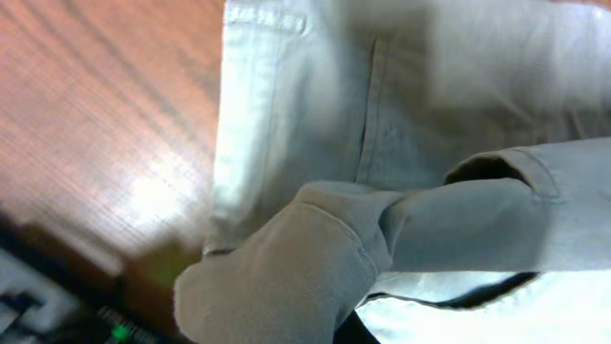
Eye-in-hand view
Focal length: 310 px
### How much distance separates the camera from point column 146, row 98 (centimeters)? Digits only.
22.0

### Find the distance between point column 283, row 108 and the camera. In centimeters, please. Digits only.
21.3

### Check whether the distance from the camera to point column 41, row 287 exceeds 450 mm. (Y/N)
N.

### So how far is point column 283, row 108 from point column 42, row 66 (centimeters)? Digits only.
16.4

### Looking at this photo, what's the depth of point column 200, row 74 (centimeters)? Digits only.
22.3

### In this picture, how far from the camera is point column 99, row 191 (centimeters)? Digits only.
22.2

